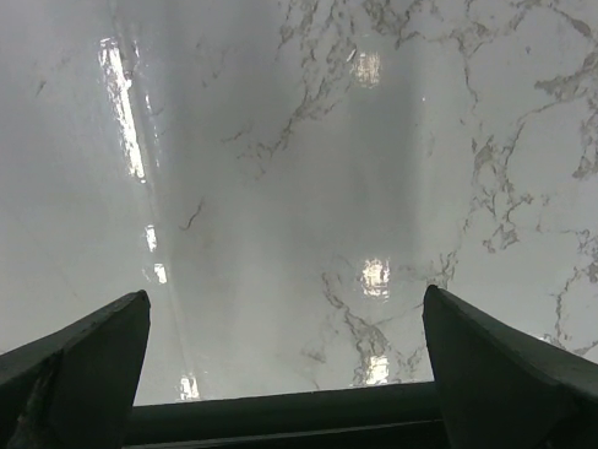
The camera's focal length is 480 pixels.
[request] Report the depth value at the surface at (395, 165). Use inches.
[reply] 6 in
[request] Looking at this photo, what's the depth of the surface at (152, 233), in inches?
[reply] 7 in
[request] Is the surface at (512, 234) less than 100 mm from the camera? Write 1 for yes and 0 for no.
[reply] 0
